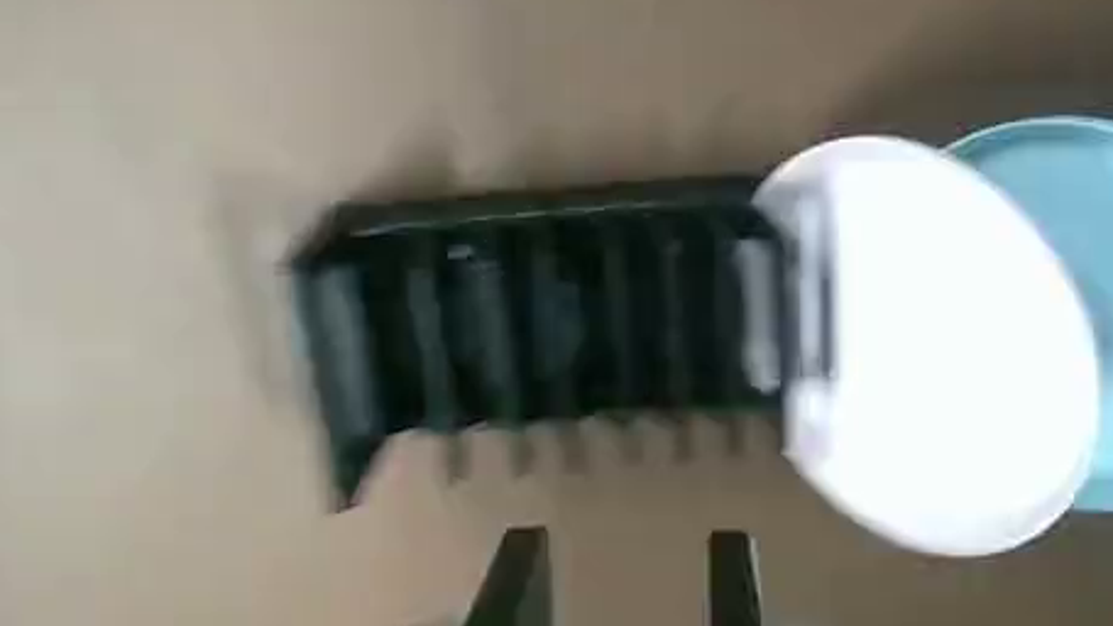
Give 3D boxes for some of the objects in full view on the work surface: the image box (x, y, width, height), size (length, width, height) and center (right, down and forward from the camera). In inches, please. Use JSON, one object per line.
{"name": "black dish rack", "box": [289, 176, 501, 328], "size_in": [8.6, 4.8, 2.6], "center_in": [0.0, 0.1, 18.3]}

